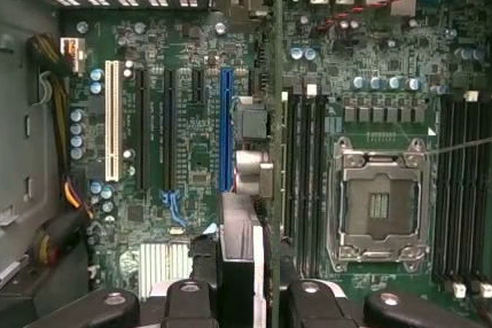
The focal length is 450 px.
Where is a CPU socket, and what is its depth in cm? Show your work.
Pixel: (380, 188)
Edges: (376, 261), (379, 151)
Size in the image = √((379 - 376)² + (261 - 151)²) = 110 px
Actual size ≈ 8.3 cm
Depth = focal length · actual size / size in the image = 450 · 8.3 / 110 = 34.0 cm
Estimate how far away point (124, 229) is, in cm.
33.5
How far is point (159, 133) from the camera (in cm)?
33.2
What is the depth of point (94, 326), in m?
0.09
